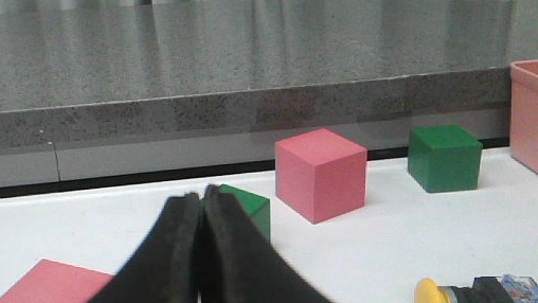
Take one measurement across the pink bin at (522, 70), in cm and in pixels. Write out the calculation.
Real size ≈ 10.7 cm
Edges: (524, 60), (524, 163)
Size in pixels = 163 - 60 = 103 px
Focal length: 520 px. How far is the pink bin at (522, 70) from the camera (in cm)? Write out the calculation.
Depth = focal length × real size / size in pixels = 520 × 10.7 / 103 = 54.0 cm
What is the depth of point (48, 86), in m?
0.591
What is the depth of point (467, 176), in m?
0.505
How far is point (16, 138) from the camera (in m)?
0.530
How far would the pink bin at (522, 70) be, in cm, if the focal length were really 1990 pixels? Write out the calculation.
Depth = focal length × real size / size in pixels = 1990 × 10.7 / 103 = 206.7 cm
